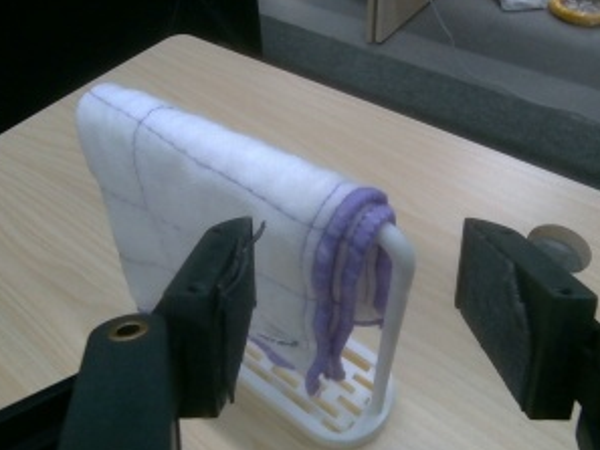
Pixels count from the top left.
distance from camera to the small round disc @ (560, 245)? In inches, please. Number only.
14.0

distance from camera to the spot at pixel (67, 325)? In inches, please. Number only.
13.5

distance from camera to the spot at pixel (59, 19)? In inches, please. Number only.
44.1

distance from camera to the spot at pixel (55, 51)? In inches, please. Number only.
45.4

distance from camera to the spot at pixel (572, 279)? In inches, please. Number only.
2.8

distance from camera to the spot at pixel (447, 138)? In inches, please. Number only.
17.4

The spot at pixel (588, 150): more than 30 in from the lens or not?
yes

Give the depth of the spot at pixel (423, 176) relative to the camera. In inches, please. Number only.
16.2

